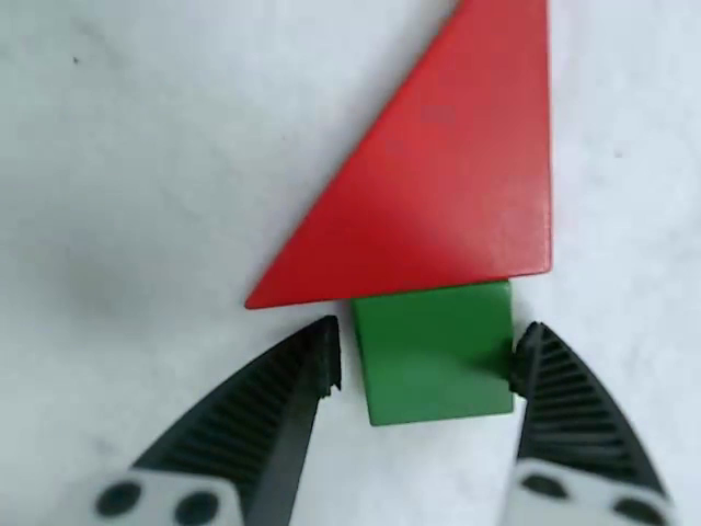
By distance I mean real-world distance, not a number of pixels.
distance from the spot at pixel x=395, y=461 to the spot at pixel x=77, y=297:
0.09 meters
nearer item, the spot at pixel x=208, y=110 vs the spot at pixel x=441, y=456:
the spot at pixel x=208, y=110
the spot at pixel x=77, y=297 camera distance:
0.11 meters
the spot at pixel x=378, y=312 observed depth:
0.11 meters
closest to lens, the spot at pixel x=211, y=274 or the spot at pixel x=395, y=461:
the spot at pixel x=211, y=274
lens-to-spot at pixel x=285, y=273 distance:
0.11 meters
